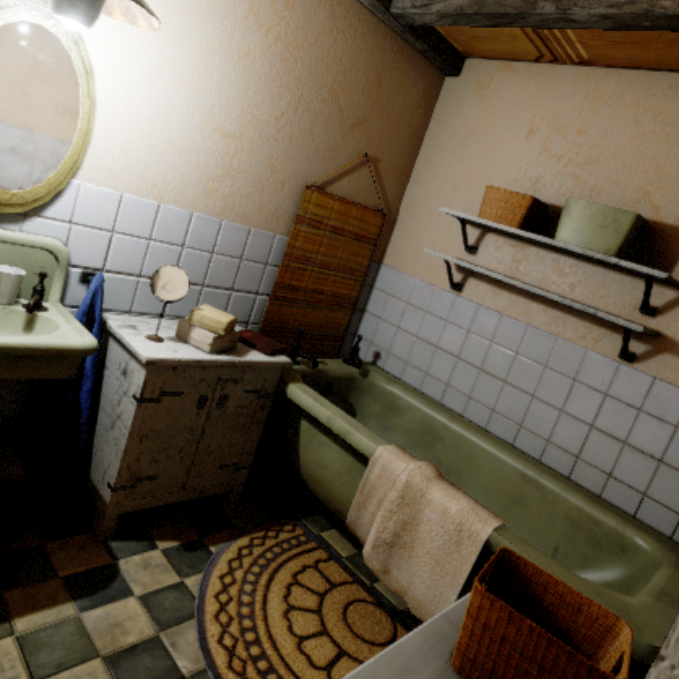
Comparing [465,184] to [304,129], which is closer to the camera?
[304,129]

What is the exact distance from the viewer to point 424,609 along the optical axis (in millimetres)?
2067

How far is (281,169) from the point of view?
9.33 feet

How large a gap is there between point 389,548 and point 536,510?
38.8 inches

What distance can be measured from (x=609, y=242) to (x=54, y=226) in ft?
8.11

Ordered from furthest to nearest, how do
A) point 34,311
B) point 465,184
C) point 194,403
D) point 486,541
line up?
point 465,184, point 194,403, point 34,311, point 486,541

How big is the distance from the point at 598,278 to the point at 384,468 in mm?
1539

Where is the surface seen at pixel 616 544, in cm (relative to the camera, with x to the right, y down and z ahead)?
(133, 98, 244)

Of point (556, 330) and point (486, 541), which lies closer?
point (486, 541)

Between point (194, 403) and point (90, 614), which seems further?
point (194, 403)

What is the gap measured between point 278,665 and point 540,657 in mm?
1384

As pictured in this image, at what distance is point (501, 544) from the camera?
6.29ft

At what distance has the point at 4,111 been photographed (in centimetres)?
193

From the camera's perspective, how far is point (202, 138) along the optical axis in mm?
2481

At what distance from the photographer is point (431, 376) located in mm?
3367

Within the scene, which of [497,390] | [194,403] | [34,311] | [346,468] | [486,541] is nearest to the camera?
[486,541]

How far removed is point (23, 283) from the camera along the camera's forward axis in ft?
7.26

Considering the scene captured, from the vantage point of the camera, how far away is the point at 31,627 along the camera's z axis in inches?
76.4

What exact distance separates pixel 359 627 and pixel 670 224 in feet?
7.95

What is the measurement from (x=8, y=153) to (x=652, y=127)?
2916 mm

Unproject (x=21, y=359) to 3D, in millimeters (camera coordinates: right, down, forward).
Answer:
(-1080, 64, 1867)

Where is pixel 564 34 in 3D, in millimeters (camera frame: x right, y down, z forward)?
(1153, -1558, 2512)

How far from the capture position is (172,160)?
243 cm
